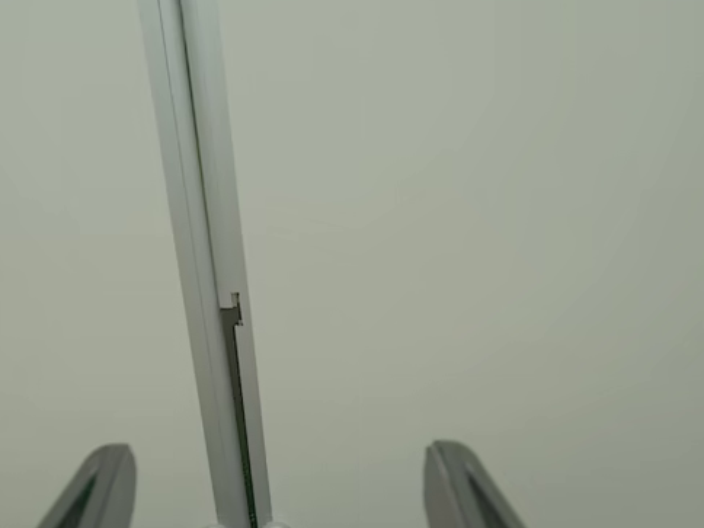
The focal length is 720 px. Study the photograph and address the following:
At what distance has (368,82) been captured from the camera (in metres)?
0.698

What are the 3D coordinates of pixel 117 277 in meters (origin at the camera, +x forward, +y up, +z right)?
(0.715, -0.012, -0.239)

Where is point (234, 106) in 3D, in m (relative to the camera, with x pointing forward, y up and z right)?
(0.700, 0.145, -0.112)

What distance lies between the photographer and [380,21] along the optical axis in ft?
2.273

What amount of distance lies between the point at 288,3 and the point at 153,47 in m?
0.130

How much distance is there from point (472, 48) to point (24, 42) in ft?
1.358

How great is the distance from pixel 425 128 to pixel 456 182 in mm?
57

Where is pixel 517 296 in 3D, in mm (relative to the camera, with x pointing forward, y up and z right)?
(719, -33, 157)

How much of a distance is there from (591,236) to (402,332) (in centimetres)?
19.4

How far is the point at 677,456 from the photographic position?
0.736 metres

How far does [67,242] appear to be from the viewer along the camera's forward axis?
2.333 ft

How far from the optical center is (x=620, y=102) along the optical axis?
700 millimetres

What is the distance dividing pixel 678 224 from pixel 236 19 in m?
0.446

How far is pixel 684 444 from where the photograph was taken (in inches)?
28.93

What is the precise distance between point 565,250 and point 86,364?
19.30 inches

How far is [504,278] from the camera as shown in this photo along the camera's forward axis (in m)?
0.717

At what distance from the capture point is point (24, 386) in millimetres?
725

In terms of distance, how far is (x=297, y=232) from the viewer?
2.335 feet
